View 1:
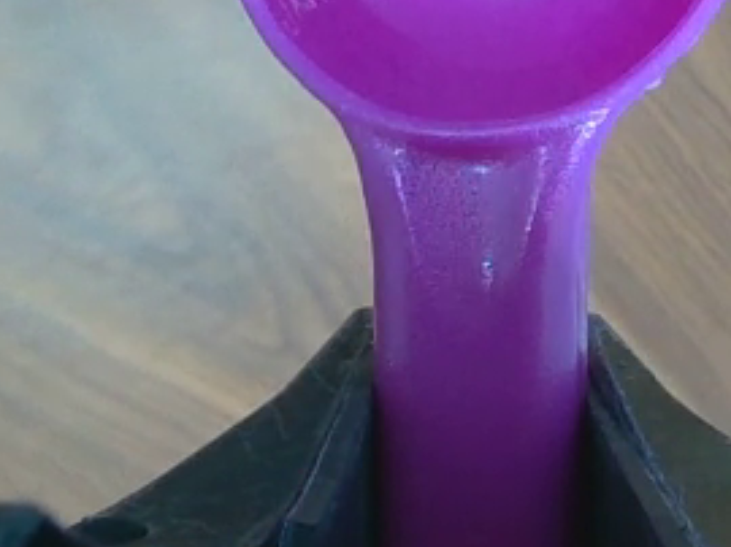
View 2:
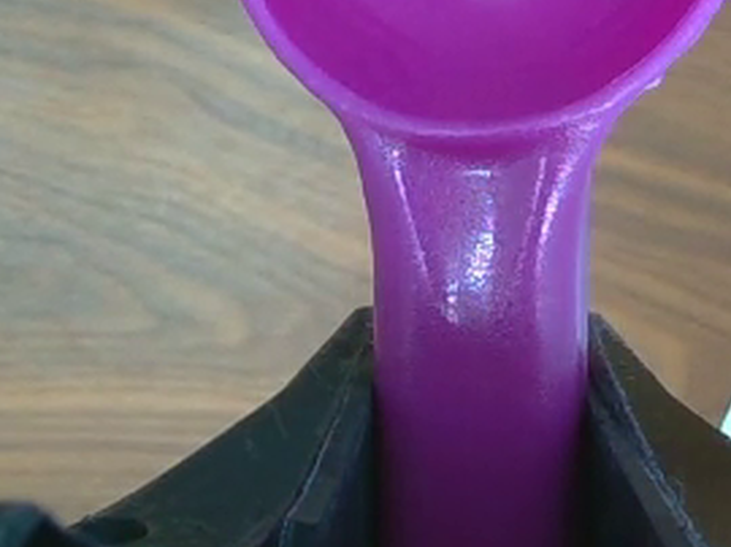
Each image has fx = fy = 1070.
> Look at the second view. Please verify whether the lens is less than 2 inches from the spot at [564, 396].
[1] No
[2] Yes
[1] No
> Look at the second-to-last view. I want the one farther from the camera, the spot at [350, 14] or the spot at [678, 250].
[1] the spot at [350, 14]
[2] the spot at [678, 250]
[2] the spot at [678, 250]
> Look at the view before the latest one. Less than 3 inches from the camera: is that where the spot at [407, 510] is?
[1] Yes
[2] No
[2] No
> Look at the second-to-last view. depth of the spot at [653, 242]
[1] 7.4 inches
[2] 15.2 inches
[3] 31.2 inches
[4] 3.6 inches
[2] 15.2 inches
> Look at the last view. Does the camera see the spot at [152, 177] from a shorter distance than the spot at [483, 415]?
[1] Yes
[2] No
[2] No
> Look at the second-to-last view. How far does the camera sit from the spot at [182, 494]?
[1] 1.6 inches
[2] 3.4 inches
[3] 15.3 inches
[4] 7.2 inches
[2] 3.4 inches
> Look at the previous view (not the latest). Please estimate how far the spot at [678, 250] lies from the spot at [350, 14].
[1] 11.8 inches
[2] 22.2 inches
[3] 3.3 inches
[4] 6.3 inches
[1] 11.8 inches
